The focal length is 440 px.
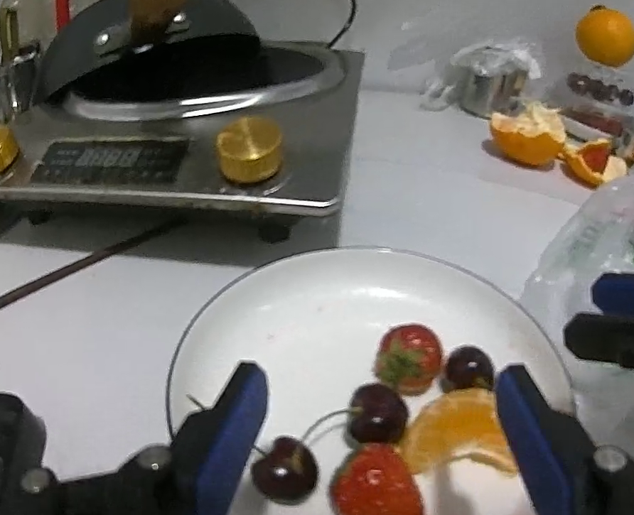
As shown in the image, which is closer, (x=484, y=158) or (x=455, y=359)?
(x=455, y=359)

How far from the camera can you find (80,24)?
14.37 inches

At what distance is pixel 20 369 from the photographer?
213mm

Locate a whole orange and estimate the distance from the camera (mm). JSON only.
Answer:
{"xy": [607, 36], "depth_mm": 447}

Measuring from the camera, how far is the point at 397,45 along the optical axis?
0.62 meters

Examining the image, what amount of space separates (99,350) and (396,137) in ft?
1.30

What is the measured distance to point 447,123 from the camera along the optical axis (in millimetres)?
551

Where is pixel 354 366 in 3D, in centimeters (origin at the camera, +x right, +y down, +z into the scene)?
(1.9, 5.7, 22.0)

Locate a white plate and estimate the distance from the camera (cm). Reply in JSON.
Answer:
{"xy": [310, 273], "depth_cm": 24.8}

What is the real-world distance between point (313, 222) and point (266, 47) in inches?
11.20

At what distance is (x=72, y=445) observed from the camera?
17.9 cm

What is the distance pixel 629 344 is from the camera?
0.11 m

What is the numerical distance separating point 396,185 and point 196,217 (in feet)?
0.60

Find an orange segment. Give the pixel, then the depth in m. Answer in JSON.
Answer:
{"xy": [455, 432], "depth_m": 0.164}

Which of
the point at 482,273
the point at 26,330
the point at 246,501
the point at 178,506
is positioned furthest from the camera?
the point at 482,273

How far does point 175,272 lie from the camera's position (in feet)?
0.94

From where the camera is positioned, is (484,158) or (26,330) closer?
(26,330)

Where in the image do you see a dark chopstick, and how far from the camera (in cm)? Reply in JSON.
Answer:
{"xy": [62, 273], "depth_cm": 28.2}

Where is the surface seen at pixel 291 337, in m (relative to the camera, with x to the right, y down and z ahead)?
(-0.014, 0.043, 0.233)

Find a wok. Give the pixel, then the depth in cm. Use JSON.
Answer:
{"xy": [215, 67], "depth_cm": 37.8}

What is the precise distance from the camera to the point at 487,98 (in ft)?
1.86

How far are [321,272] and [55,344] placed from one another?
17.3cm
